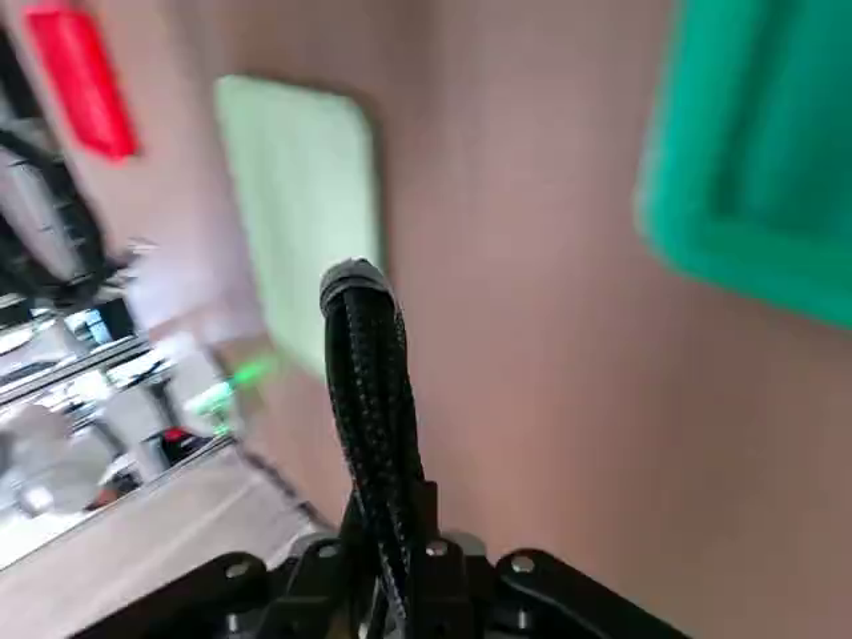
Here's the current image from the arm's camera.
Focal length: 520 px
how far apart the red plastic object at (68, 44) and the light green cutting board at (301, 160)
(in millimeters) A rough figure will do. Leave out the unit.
661

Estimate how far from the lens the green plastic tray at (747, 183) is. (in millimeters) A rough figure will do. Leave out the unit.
255

